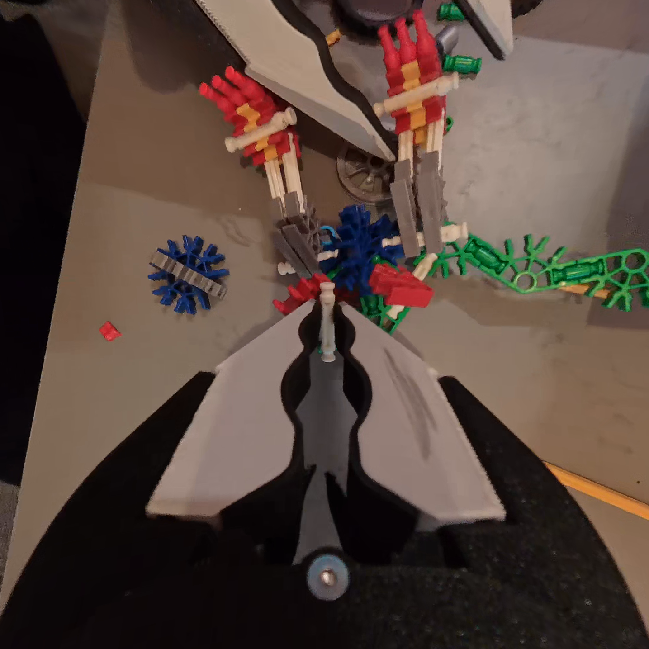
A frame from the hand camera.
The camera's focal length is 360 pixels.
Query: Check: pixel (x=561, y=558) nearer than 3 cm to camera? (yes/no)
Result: no
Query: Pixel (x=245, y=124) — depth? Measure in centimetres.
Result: 15.3 cm
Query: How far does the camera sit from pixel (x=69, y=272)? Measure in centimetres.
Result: 19.2 cm
